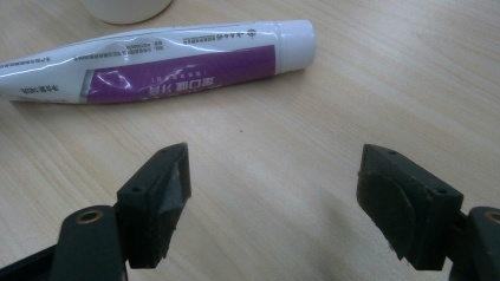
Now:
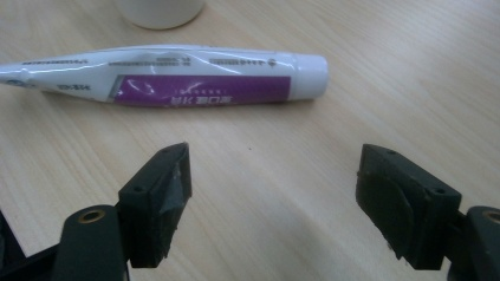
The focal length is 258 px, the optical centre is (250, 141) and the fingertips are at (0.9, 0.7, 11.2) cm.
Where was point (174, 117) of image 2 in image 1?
[155, 109]
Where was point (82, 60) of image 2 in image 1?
[44, 59]
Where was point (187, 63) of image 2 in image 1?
[159, 47]
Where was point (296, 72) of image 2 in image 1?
[279, 39]
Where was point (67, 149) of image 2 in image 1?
[44, 158]
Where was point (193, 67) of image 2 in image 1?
[167, 51]
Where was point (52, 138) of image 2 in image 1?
[27, 150]
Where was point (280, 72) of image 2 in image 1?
[262, 42]
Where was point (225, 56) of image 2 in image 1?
[199, 33]
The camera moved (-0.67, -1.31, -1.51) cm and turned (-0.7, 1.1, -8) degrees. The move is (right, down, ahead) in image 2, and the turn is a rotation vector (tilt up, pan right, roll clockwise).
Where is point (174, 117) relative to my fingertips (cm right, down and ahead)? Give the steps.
Same point in image 1: (155, 109)
Lens distortion: small
Corrected for the turn = (155, 109) rotated by (0.7, -1.1, 8) degrees = (155, 92)
Parallax in y = 92 − 117 = -25 px
Pixels from centre = 92 − 141 = -49 px
Depth = (focal length × move down − pixels from centre × move ahead) ÷ parallax = (258 × (-1.31) − (-49) × (-1.51)) ÷ (-25) = (-337.98 − 73.99) ÷ (-25) = -411.97 ÷ (-25) = 16.5 cm
Right of the camera = (x − centre x) × depth ÷ focal length = (174 − 250) × 16.5 ÷ 258 = -4.9 cm
Down from the camera = (y − centre y) × depth ÷ focal length = (117 − 141) × 16.5 ÷ 258 = -1.5 cm
From the fingertips = (right, down, depth) − fingertips = (-4.9, -1.5, 16.5) − (0.9, 0.7, 11.2) = (-5.8, -2.2, 5.3) cm
Between the fingers? no
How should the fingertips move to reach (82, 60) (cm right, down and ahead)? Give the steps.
Same point in image 1: (44, 59)
Lens distortion: small
Corrected for the turn = (44, 59) rotated by (0.7, -1.1, 8) degrees = (49, 25)
Parallax in y = 25 − 60 = -35 px
Pixels from centre = 25 − 141 = -116 px
Depth = (focal length × move down − pixels from centre × move ahead) ÷ parallax = (258 × (-1.31) − (-116) × (-1.51)) ÷ (-35) = (-337.98 − 175.16) ÷ (-35) = -513.14 ÷ (-35) = 14.7 cm
Right of the camera ≈ -9.7 cm
Down from the camera ≈ -4.7 cm
From the fingertips = (right, down, depth) − fingertips = (-9.7, -4.7, 14.7) − (0.9, 0.7, 11.2) = (-10.6, -5.4, 3.5) cm
Between the fingers? no
